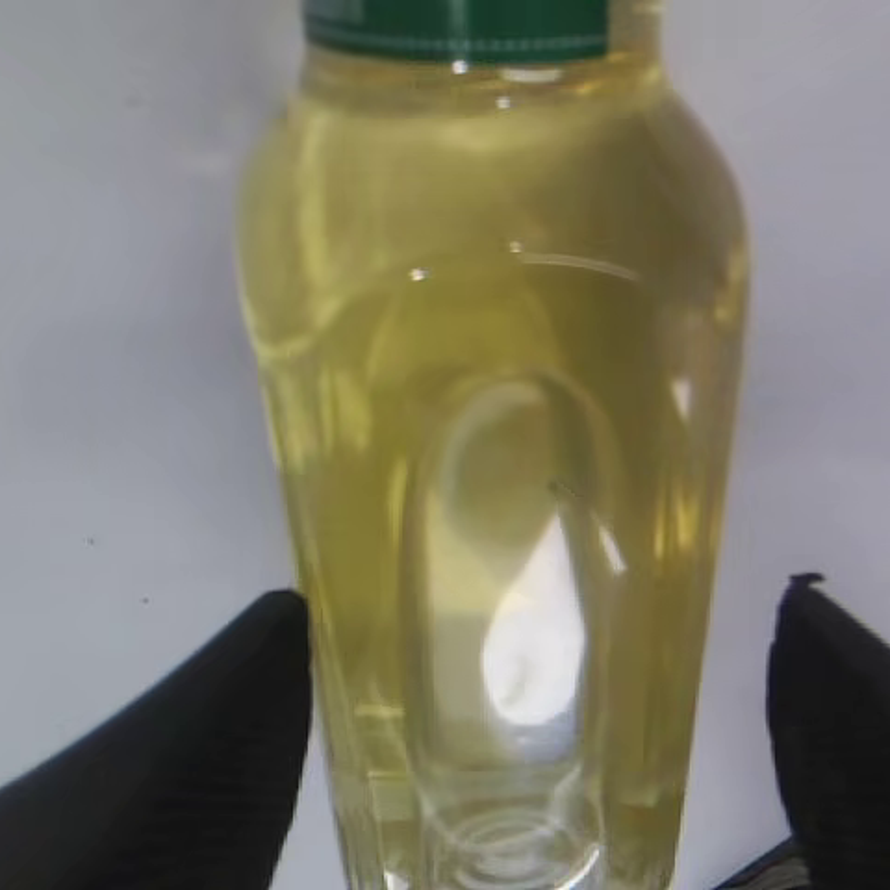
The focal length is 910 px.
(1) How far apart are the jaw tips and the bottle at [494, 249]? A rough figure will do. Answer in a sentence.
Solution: The straight-line distance between the gripper tips and the bottle at [494, 249] is 7 centimetres.
